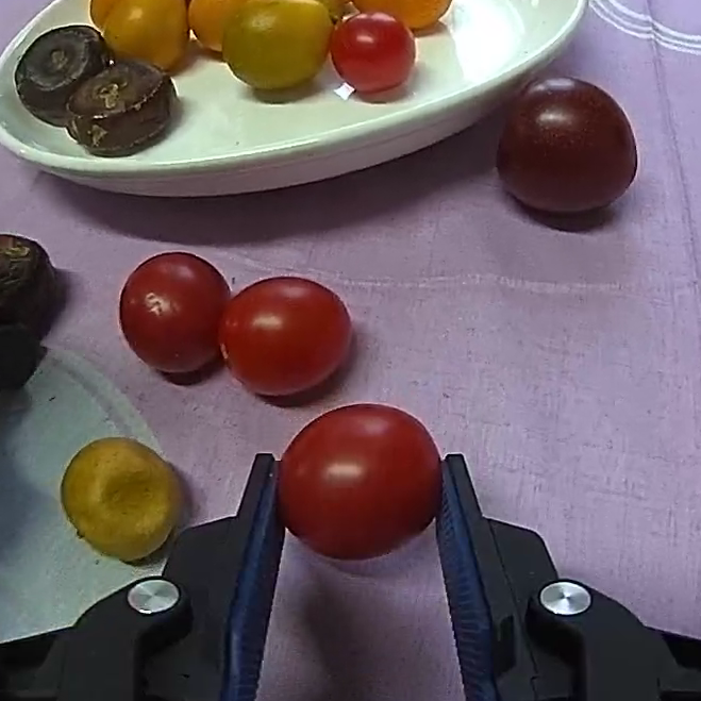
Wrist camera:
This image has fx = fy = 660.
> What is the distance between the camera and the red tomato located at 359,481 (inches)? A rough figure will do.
4 in
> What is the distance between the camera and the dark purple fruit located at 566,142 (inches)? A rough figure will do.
7 in
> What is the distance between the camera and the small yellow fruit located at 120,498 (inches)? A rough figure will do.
5 in
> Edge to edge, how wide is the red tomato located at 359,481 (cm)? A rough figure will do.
3 cm
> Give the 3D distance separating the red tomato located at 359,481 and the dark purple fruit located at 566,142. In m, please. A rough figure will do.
0.11 m
